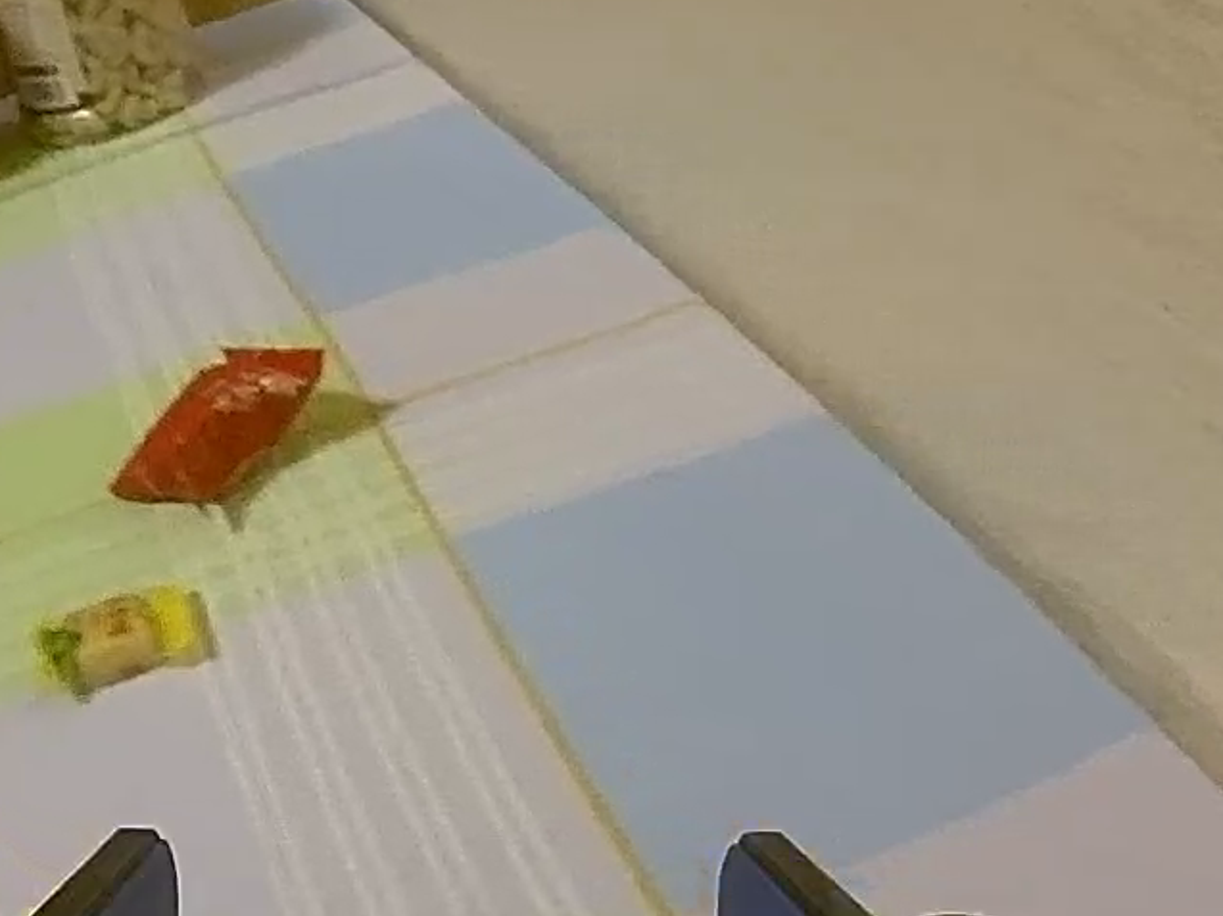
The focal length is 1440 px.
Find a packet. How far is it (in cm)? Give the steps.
Position in the image: (217, 419)
Edges: (157, 504), (294, 346)
Size in the image = √((294 - 157)² + (504 - 346)²) = 209 px
Real size ≈ 6.5 cm
Distance = focal length × real size / size in the image = 1440 × 6.5 / 209 = 44.8 cm
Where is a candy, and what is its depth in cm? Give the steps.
Position in the image: (123, 638)
Edges: (41, 663), (209, 615)
Size in the image = √((209 - 41)² + (663 - 615)²) = 175 px
Real size ≈ 5.0 cm
Distance = focal length × real size / size in the image = 1440 × 5.0 / 175 = 41.1 cm
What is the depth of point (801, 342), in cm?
43.1
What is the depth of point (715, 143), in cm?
43.5
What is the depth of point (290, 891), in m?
0.321
